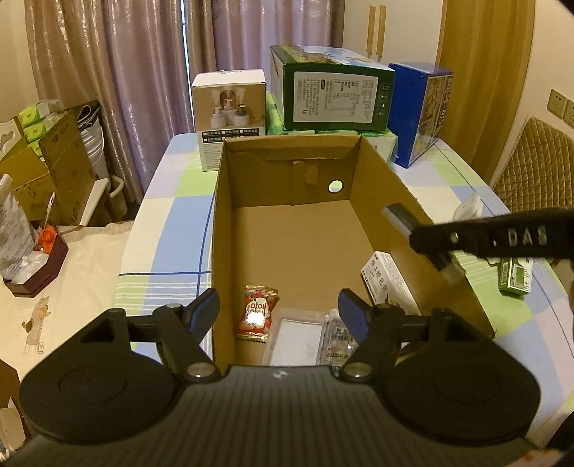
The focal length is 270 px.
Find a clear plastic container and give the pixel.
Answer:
[292, 340]

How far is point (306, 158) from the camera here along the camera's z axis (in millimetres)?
394

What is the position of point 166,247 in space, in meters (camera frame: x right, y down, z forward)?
(-0.172, 0.030, 0.382)

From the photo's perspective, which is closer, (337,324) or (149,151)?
(337,324)

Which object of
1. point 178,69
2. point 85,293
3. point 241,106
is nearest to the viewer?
point 241,106

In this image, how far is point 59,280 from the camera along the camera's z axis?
620 millimetres

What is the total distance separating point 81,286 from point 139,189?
107.7 cm

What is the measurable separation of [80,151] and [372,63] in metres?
1.230

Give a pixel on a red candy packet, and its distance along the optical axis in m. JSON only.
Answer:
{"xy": [257, 309], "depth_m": 0.296}

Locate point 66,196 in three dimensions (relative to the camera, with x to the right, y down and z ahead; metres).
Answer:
(-0.839, -0.123, 0.798)

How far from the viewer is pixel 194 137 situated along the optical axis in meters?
0.643

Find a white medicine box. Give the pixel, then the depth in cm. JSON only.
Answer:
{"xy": [389, 284], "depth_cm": 28.8}

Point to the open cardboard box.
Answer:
(224,230)

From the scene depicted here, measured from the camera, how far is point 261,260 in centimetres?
36.9

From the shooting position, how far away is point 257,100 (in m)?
0.434

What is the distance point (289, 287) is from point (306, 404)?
0.290m

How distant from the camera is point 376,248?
0.370 metres

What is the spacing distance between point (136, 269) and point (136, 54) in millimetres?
1311

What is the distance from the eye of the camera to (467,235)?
0.399 feet

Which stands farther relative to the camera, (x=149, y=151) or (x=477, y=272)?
(x=149, y=151)

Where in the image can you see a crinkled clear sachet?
(337, 341)

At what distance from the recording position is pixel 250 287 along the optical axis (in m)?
0.324
